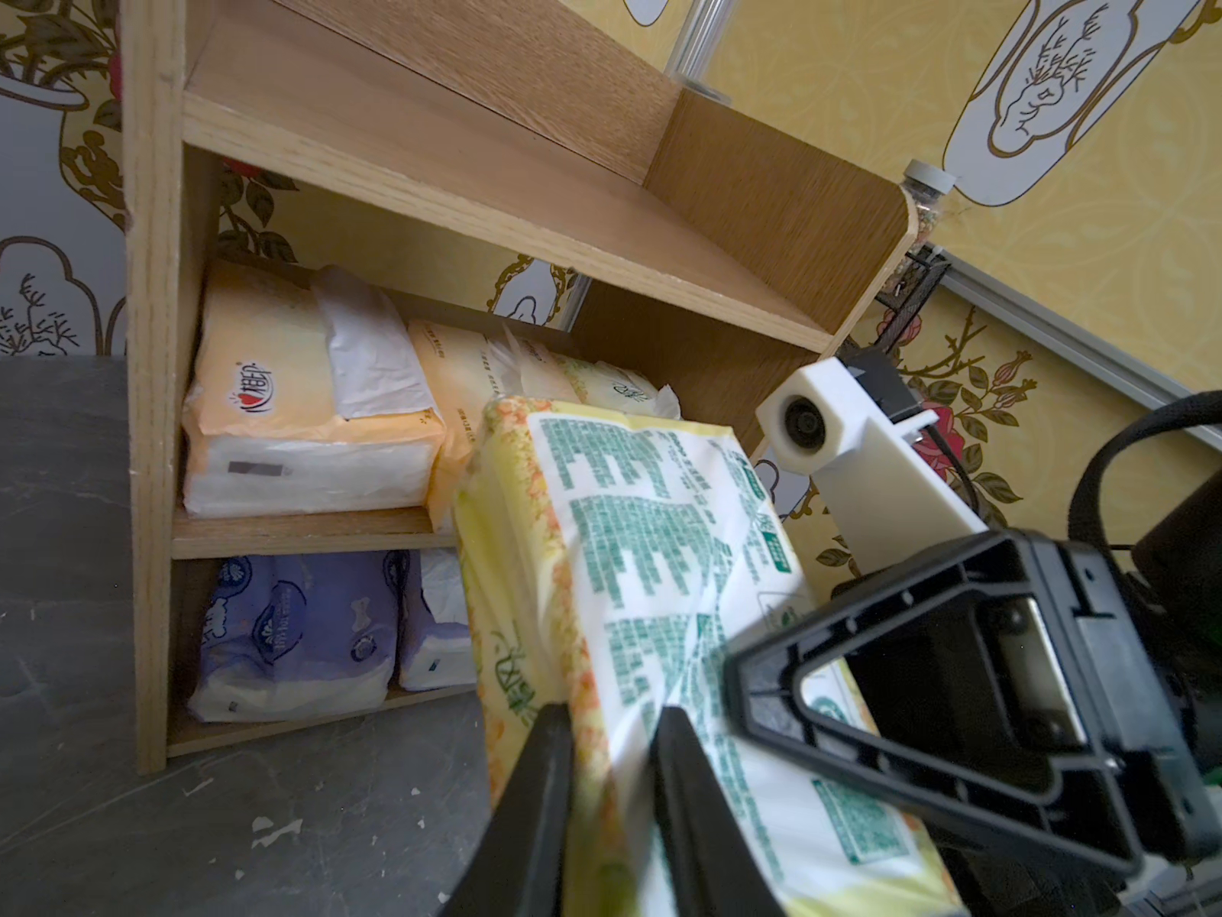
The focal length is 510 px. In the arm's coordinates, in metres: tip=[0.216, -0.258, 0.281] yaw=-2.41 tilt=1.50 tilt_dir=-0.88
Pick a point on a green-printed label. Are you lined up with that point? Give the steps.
Green-printed label: pixel (660, 557)
Spot straight below the gripper: (603, 735)
Gap right in the picture ≈ 0.006 m
Gap up in the picture ≈ 0.031 m
Picture right, in the arm's axes = (cos(yaw), sin(yaw)) = (cos(-2.41), sin(-2.41)) = (-0.744, -0.668)
Picture up, in the arm's axes = (-sin(yaw), cos(yaw)) = (0.668, -0.744)
Move = gap right × picture right + gap up × picture up = 0.006 × (-0.744, -0.668) + 0.031 × (0.668, -0.744) = (0.016, -0.027) m
Goal = tip + move = (0.216, -0.258) + (0.016, -0.027) = (0.232, -0.285) m
Length of the move = √(0.016² + (-0.027)²) = 0.031 m
Lined up (within 0.02 m)? 0.031 ≥ 0.02, so no
